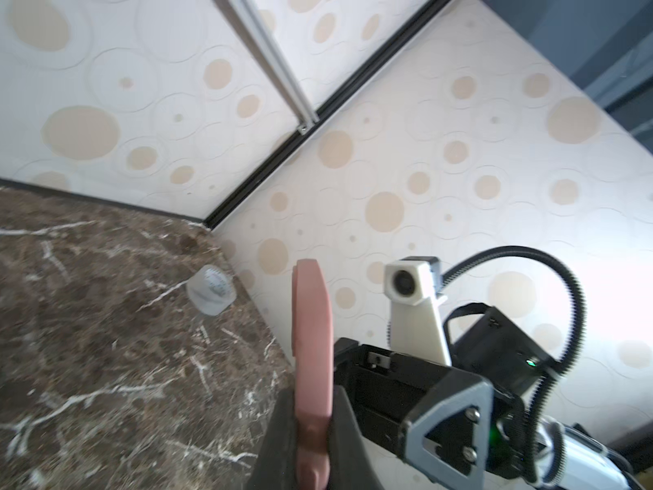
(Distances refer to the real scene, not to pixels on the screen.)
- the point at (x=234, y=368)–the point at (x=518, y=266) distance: 68.9 cm.
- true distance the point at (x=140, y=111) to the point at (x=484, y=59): 80.9 cm.
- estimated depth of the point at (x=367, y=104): 79.0 cm.
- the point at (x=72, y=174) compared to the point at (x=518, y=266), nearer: The point at (x=72, y=174).
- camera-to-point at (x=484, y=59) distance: 72.7 cm.
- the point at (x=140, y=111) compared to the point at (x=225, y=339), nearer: The point at (x=140, y=111).
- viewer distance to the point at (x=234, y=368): 53.8 cm.
